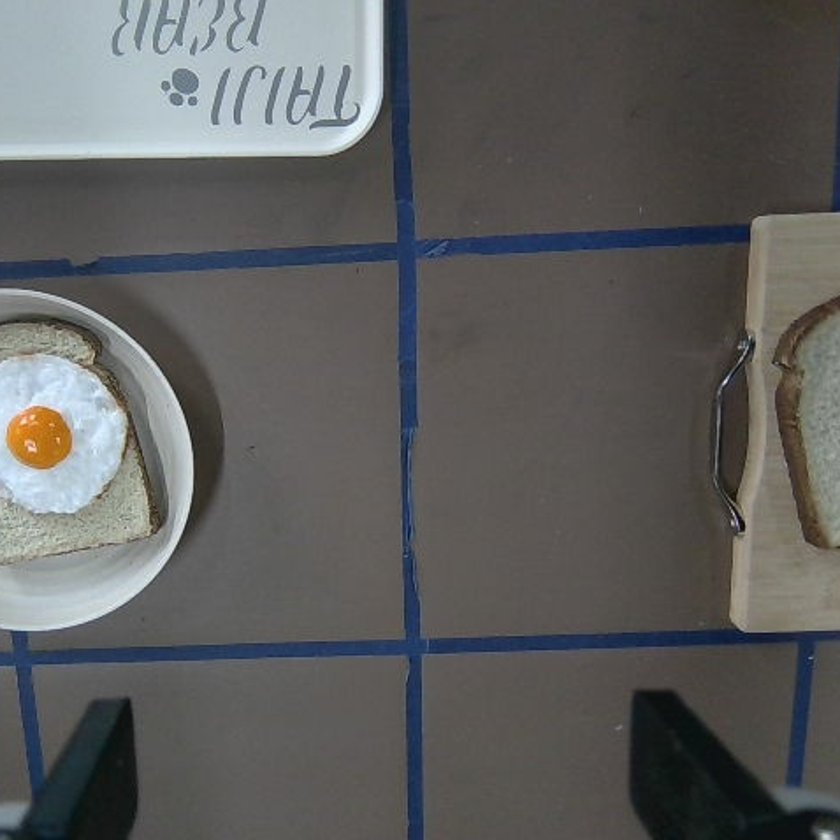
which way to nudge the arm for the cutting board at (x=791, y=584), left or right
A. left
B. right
B
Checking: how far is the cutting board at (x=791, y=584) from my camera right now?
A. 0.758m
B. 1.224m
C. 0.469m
C
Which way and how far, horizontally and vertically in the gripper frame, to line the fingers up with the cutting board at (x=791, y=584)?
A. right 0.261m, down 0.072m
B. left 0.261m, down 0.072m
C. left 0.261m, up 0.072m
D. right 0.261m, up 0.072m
A
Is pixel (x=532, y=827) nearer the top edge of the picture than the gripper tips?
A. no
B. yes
A
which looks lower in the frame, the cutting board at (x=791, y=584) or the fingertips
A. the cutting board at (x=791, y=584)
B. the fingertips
B
